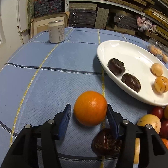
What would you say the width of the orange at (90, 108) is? Approx. 4.2 cm
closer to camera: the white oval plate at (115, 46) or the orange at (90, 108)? The orange
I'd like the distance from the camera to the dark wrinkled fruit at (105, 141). Approx. 8.5 cm
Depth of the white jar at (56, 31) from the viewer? Approx. 23.8 cm
